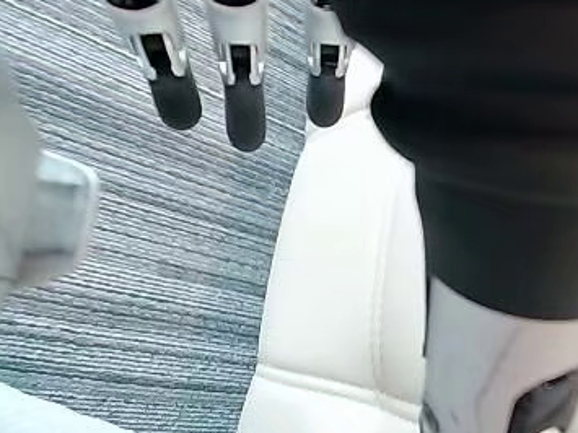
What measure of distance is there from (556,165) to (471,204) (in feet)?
0.04

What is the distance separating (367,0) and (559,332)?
49mm

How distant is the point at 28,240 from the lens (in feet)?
0.33

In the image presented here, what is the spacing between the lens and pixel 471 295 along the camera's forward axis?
2.57 inches

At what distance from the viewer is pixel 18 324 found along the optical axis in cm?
45.4

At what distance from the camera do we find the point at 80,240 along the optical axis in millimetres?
118

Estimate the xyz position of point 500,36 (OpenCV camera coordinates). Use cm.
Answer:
(2.1, -1.8, 4.9)

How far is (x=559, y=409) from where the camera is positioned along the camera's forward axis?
0.07m

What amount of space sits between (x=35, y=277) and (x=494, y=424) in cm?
9.3

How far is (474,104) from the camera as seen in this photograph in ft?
0.18

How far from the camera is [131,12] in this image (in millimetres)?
137

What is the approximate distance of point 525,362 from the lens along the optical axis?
66mm

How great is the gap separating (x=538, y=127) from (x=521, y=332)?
28 millimetres

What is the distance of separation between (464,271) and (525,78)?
2.6cm

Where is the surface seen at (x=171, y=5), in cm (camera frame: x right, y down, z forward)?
(-3.4, -6.1, 14.8)

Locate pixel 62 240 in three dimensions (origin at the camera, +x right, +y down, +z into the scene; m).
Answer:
(-0.049, 0.005, 0.111)

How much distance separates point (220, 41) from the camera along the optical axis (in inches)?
6.42
